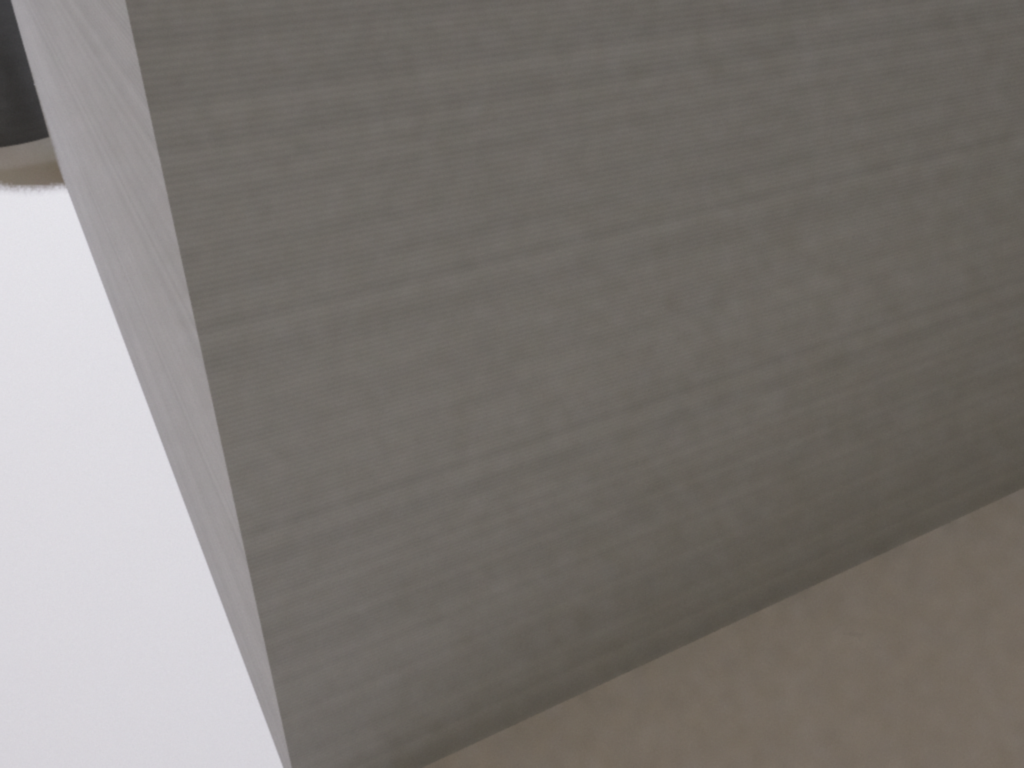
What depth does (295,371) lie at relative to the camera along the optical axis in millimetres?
95

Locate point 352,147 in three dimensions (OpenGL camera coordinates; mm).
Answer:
(-15, 22, -86)

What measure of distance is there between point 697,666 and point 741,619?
0.01 m

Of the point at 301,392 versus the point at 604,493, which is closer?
the point at 301,392

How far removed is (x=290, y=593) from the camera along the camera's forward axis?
109 mm

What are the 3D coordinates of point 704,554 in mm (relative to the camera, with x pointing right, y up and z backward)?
(31, -27, -148)

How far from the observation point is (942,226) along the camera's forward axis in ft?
0.44

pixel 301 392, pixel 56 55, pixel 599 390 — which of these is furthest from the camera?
pixel 56 55

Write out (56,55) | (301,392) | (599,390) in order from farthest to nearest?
(56,55) > (599,390) > (301,392)

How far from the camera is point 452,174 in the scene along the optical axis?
0.09 metres

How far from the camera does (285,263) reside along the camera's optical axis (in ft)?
0.29

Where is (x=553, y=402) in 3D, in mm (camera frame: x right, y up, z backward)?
(5, -2, -115)

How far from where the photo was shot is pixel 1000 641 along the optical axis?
0.525 feet

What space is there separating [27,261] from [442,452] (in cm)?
22.4

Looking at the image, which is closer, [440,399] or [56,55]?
[440,399]

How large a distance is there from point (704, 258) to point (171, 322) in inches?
2.53

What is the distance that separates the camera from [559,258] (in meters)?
0.10

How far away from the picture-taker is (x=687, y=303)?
118 mm

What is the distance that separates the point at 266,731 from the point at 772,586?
88 mm

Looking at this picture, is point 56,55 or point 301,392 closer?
point 301,392

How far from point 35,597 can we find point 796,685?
0.440 ft

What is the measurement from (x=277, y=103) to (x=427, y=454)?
4.4 centimetres

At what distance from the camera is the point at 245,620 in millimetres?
128
